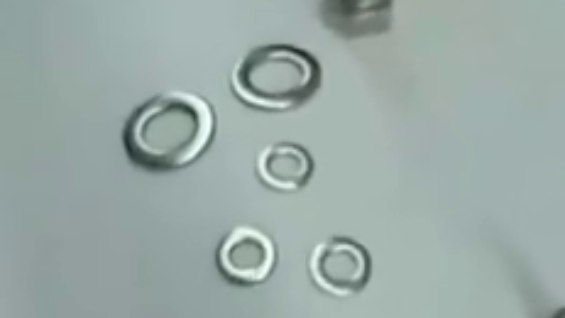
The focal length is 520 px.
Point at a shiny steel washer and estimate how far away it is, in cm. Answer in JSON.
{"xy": [270, 57], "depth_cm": 21.2}
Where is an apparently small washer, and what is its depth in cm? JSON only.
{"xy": [338, 248], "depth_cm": 16.9}
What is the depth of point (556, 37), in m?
0.223
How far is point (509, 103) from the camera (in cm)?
20.0
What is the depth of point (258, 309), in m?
0.159
